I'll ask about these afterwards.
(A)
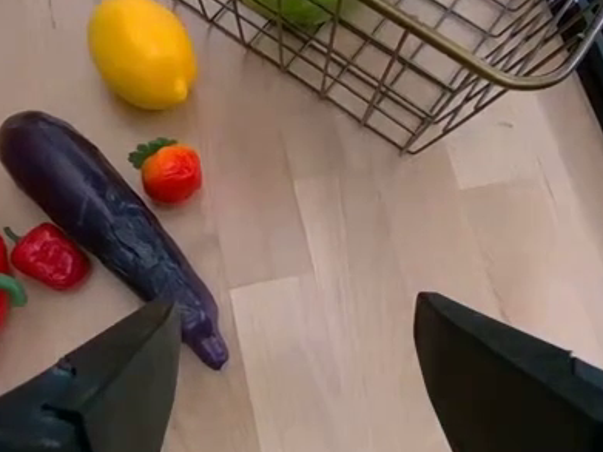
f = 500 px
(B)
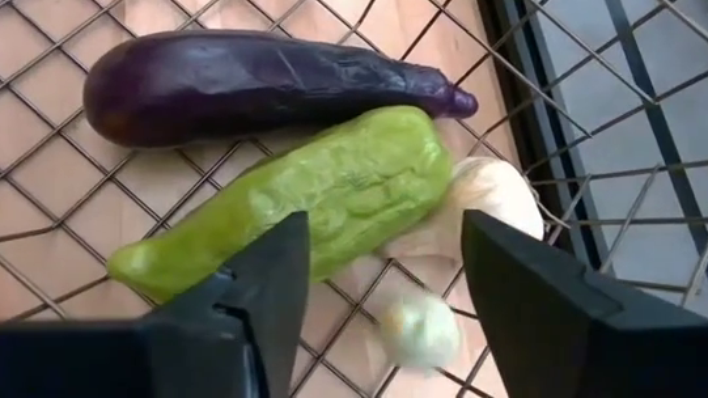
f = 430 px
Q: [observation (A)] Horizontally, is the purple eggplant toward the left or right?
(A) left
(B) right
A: A
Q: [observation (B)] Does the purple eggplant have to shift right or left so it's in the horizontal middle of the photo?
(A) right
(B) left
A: A
